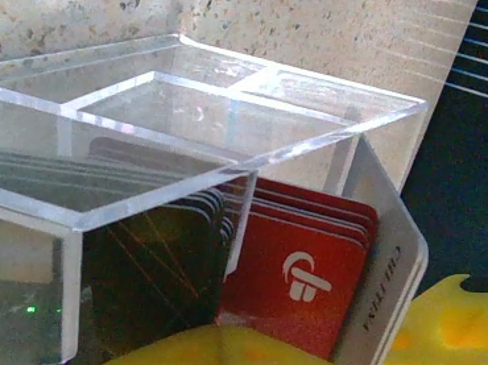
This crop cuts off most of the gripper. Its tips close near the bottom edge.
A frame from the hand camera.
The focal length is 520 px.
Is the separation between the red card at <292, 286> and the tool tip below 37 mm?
yes

